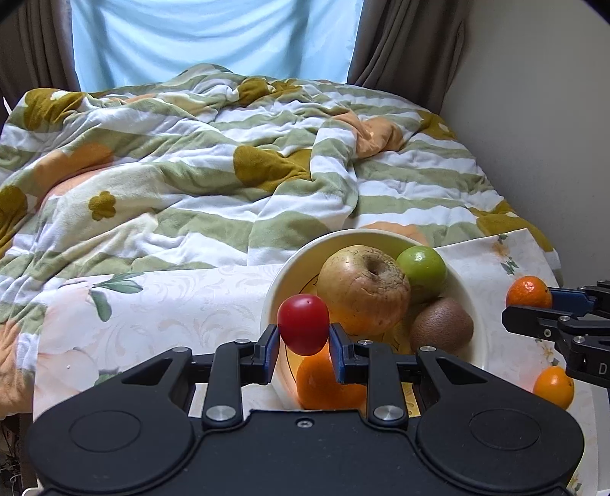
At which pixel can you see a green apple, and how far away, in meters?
[421, 269], 0.222 meters

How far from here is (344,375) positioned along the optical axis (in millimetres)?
100

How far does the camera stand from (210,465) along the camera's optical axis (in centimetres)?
4.4

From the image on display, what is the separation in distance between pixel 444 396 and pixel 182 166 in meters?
0.606

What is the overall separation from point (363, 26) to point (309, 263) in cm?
119.6

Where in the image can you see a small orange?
(552,387)

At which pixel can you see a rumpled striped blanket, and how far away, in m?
[228, 171], 0.546 m

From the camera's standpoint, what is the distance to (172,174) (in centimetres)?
52.0

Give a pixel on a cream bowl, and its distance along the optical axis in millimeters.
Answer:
[289, 263], 225 millimeters

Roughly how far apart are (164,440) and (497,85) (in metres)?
1.216

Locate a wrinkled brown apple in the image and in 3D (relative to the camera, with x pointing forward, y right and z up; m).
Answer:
(362, 287), at (0.186, 0.038, -0.014)

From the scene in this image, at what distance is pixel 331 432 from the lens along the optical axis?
5.6 cm

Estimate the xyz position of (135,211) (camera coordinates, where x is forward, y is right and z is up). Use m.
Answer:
(0.491, -0.340, 0.110)

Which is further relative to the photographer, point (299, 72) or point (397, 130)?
point (299, 72)

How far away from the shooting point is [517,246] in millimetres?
329

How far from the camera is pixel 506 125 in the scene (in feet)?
2.411

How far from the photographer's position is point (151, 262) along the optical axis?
1.442 feet

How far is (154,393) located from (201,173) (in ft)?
1.810

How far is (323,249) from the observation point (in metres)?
0.243

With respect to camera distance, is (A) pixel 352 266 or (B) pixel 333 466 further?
(A) pixel 352 266

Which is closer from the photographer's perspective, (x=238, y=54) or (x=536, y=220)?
(x=536, y=220)

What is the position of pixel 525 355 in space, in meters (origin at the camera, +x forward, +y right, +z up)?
(0.242, 0.253, -0.101)

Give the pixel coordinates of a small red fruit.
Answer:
[302,324]
